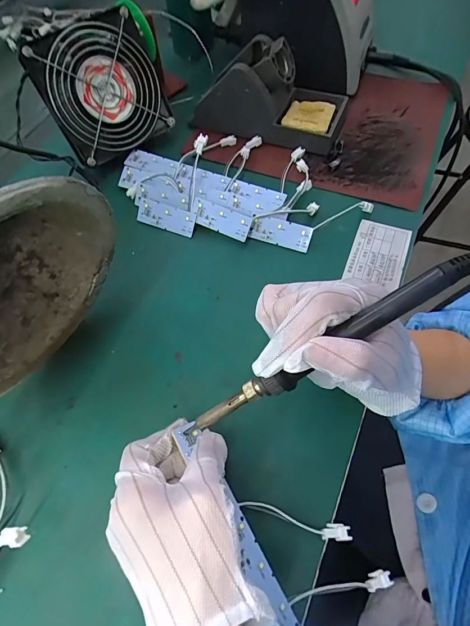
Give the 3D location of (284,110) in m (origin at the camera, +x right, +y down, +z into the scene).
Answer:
(0.058, -0.238, 0.415)

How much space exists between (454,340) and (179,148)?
0.385 meters

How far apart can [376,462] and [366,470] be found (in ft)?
0.053

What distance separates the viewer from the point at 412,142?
413mm

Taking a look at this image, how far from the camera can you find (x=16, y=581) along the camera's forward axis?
9.31 inches

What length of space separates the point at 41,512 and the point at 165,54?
620mm

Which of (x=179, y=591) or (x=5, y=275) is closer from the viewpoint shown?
(x=179, y=591)

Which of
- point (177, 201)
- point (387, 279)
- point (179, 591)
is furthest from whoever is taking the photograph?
point (177, 201)

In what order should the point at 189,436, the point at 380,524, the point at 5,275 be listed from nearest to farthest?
the point at 189,436 < the point at 5,275 < the point at 380,524

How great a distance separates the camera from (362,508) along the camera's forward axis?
435 mm

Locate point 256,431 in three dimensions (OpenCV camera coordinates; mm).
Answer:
(17, 91, 273)

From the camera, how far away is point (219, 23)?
478 millimetres

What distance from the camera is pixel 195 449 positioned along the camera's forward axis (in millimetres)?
239

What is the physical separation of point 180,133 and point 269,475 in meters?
0.409

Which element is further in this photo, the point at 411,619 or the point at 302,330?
the point at 411,619

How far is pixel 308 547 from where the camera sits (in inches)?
9.29

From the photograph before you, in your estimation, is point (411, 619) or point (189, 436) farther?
point (411, 619)

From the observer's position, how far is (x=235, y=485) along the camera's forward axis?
258 millimetres

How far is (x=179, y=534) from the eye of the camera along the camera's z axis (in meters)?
0.180

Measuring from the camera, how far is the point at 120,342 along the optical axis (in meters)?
0.317

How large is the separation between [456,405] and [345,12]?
439 millimetres

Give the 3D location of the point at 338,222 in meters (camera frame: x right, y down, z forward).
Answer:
(0.103, -0.091, 0.353)

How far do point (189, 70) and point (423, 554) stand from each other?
2.265ft
